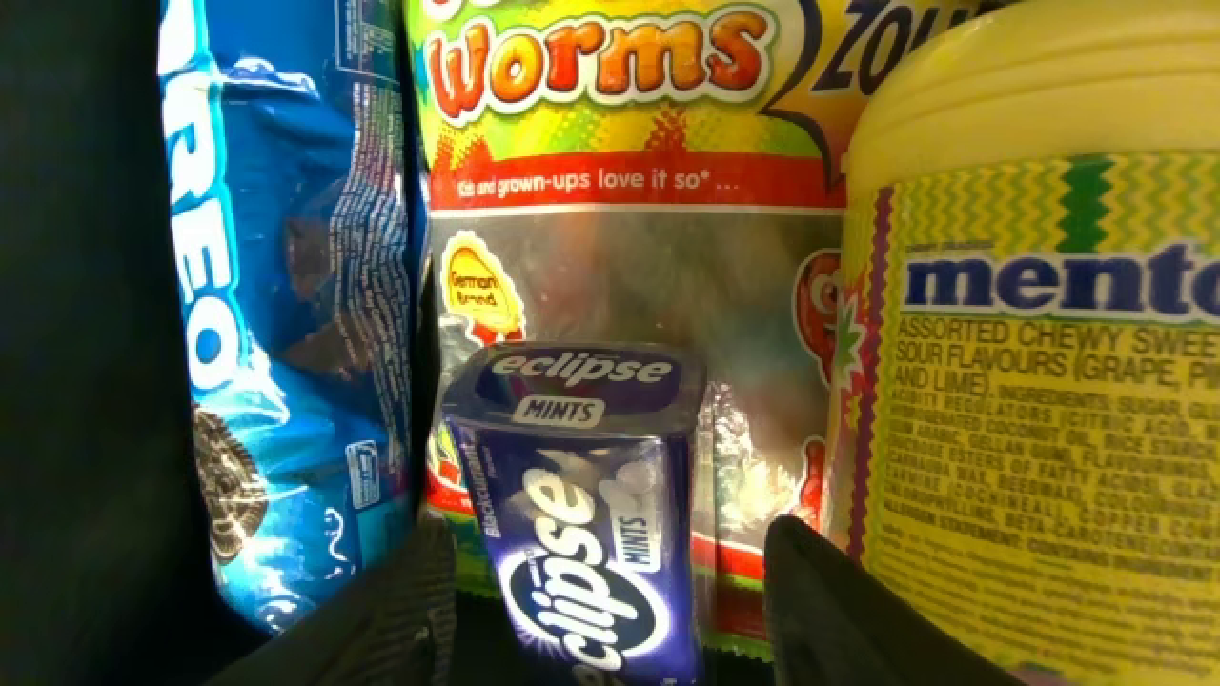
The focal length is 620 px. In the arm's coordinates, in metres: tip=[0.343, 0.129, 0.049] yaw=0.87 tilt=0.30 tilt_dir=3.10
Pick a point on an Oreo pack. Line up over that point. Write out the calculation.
Oreo pack: at (281, 96)
Spot straight below the gripper: (610, 546)
Error right in the picture ≈ -0.063 m
Error up in the picture ≈ 0.074 m
Picture right, in the arm's axes = (cos(yaw), sin(yaw)) = (cos(0.87), sin(0.87)) = (0.645, 0.764)
Picture up, in the arm's axes = (-sin(yaw), cos(yaw)) = (-0.764, 0.645)
Move = error right × picture right + error up × picture up = -0.063 × (0.645, 0.764) + 0.074 × (-0.764, 0.645) = (-0.097, 0.000) m
Goal = tip + move = (0.343, 0.129) + (-0.097, 0.000) = (0.246, 0.129) m
Distance to move = √((-0.097)² + 0.000²) = 0.097 m
Already lined up (within 0.02 m)? 0.097 ≥ 0.02, so no
